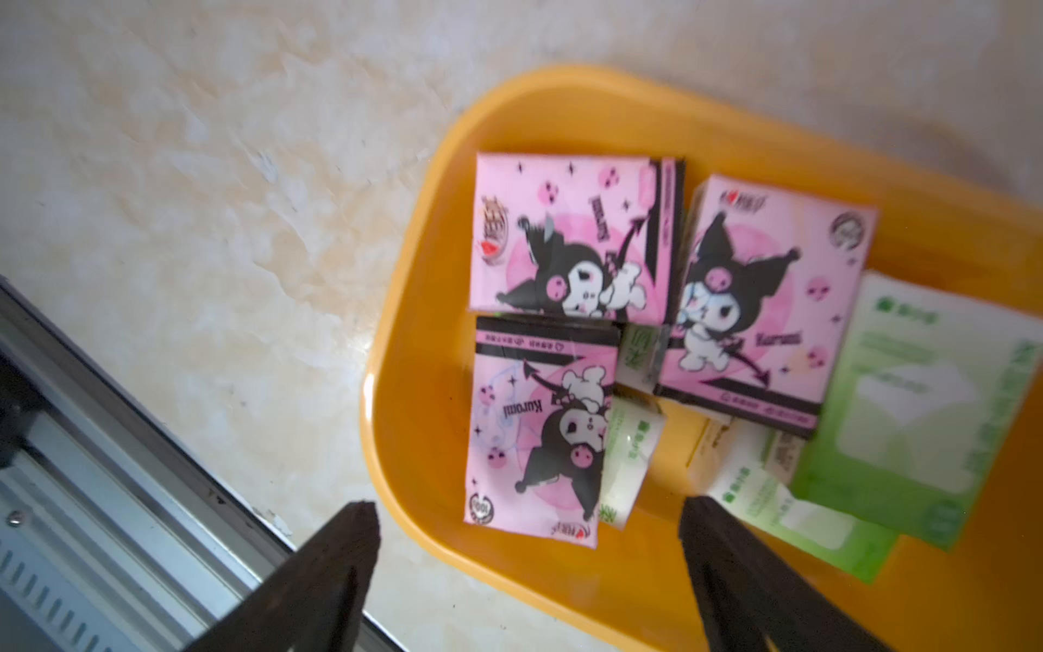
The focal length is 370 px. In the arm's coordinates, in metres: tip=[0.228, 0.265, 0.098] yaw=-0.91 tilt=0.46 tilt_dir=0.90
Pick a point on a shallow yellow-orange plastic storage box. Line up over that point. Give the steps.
Shallow yellow-orange plastic storage box: at (936, 213)
Spot straight below the gripper: (536, 473)
Gap right in the image ≈ 0.124 m
Gap up in the image ≈ 0.082 m
Image right, in the arm's axes = (cos(yaw), sin(yaw)) = (cos(-0.91), sin(-0.91)) = (0.614, -0.790)
Image up, in the arm's axes = (-sin(yaw), cos(yaw)) = (0.790, 0.614)
Move = gap right × image right + gap up × image up = 0.124 × (0.614, -0.790) + 0.082 × (0.790, 0.614) = (0.141, -0.048) m
Goal = tip + move = (0.228, 0.265) + (0.141, -0.048) = (0.369, 0.217) m
Distance to move = √(0.141² + (-0.048)²) = 0.149 m
Lined up to begin with (within 0.02 m)? 0.149 ≥ 0.02, so no
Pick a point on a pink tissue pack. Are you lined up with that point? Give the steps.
Pink tissue pack: at (780, 245)
Spot straight below the gripper: (536, 473)
Gap right in the image ≈ 0.078 m
Gap up in the image ≈ 0.072 m
Image right, in the arm's axes = (cos(yaw), sin(yaw)) = (cos(-0.91), sin(-0.91)) = (0.614, -0.790)
Image up, in the arm's axes = (-sin(yaw), cos(yaw)) = (0.790, 0.614)
Move = gap right × image right + gap up × image up = 0.078 × (0.614, -0.790) + 0.072 × (0.790, 0.614) = (0.105, -0.017) m
Goal = tip + move = (0.228, 0.265) + (0.105, -0.017) = (0.333, 0.248) m
Distance to move = √(0.105² + (-0.017)²) = 0.106 m
Lined up (within 0.02 m)? 0.106 ≥ 0.02, so no
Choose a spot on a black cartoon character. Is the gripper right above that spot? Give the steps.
Black cartoon character: at (726, 286)
Spot straight below the gripper: (536, 473)
Gap right in the image ≈ 0.062 m
Gap up in the image ≈ 0.061 m
Image right, in the arm's axes = (cos(yaw), sin(yaw)) = (cos(-0.91), sin(-0.91)) = (0.614, -0.790)
Image up, in the arm's axes = (-sin(yaw), cos(yaw)) = (0.790, 0.614)
Move = gap right × image right + gap up × image up = 0.062 × (0.614, -0.790) + 0.061 × (0.790, 0.614) = (0.086, -0.012) m
Goal = tip + move = (0.228, 0.265) + (0.086, -0.012) = (0.314, 0.253) m
Distance to move = √(0.086² + (-0.012)²) = 0.087 m
Lined up (within 0.02 m)? 0.087 ≥ 0.02, so no
